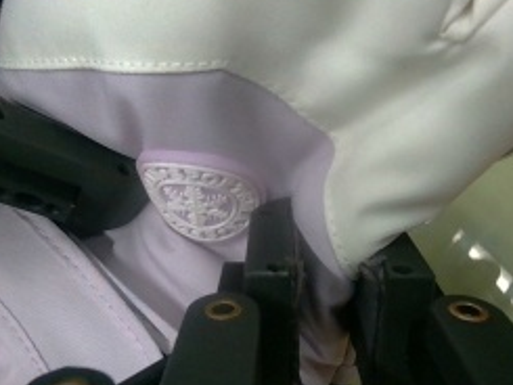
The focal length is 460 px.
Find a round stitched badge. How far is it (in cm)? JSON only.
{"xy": [199, 195], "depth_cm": 8.6}
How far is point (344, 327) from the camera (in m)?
0.10
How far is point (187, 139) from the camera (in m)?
0.08
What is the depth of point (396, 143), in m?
0.08
